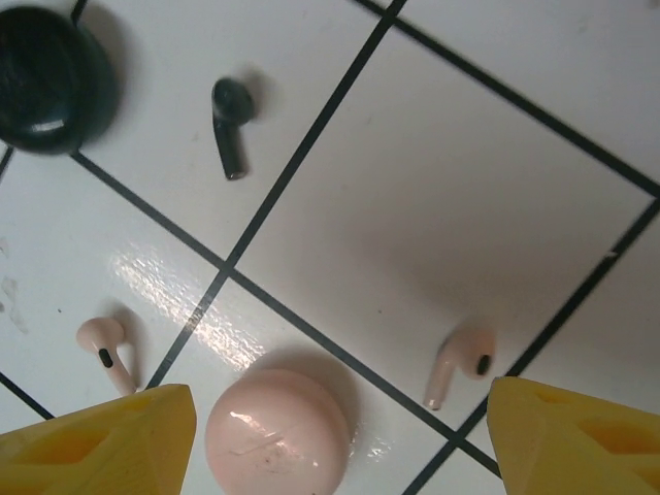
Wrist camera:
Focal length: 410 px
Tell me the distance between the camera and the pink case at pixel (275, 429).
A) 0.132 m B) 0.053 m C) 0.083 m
A
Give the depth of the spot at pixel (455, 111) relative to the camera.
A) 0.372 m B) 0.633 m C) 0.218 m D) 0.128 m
D
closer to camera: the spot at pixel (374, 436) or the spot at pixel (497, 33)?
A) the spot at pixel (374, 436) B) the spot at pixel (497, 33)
B
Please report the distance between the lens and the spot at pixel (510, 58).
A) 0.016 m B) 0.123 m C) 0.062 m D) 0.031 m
B
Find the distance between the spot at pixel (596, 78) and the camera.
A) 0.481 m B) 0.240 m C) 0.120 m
C
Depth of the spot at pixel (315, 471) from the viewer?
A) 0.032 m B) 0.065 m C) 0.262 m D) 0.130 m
D
